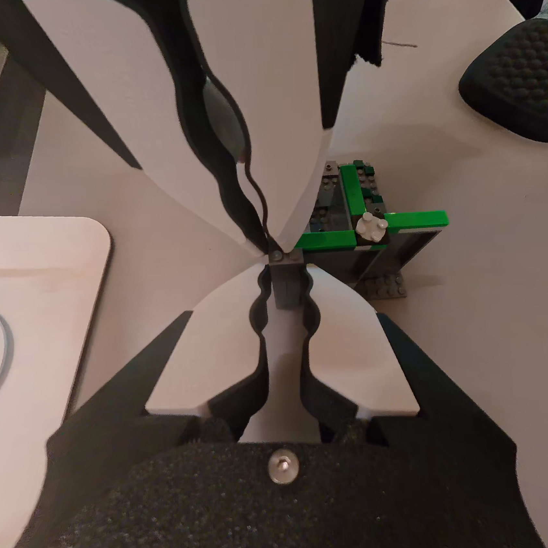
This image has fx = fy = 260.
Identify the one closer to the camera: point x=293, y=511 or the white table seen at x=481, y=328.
The nearer one is point x=293, y=511.
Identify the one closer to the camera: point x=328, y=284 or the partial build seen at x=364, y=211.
The nearer one is point x=328, y=284.
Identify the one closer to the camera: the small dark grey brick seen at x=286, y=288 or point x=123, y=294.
The nearer one is the small dark grey brick seen at x=286, y=288.
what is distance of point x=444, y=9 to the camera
Roughly 34.8 centimeters.
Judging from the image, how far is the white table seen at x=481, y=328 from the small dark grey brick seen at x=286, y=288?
About 14.7 centimeters.
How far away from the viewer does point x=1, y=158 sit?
Roughly 24.7 centimeters.
